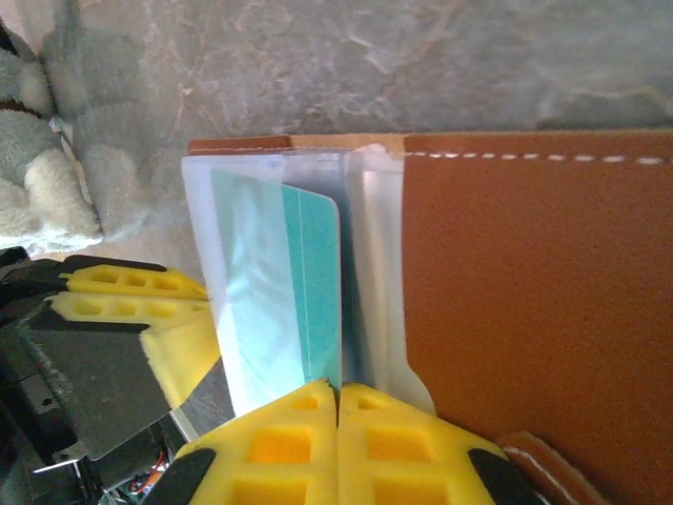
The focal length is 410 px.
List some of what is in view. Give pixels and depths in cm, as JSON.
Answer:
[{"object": "sleeve", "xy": [252, 284], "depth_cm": 11.7}]

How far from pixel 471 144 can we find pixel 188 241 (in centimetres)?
16.1

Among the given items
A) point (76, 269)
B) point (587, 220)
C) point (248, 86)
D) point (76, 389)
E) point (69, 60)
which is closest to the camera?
point (587, 220)

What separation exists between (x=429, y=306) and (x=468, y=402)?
0.019 meters

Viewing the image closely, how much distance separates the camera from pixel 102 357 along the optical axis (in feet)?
0.444

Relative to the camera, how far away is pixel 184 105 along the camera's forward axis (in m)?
0.153

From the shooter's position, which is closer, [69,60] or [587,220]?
[587,220]

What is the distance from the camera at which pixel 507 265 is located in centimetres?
6.2

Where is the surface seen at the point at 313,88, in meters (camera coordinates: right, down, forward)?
(-0.006, -0.036, 0.092)

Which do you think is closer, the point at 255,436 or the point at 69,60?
the point at 255,436

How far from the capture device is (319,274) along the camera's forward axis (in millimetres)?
88

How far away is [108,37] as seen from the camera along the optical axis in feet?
0.669

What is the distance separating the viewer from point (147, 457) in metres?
0.387

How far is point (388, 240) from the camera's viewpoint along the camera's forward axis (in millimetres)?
79

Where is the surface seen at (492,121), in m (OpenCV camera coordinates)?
(0.023, -0.019, 0.062)

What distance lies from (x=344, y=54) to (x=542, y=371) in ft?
0.224

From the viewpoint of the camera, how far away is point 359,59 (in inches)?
3.13

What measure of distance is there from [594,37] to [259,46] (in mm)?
80
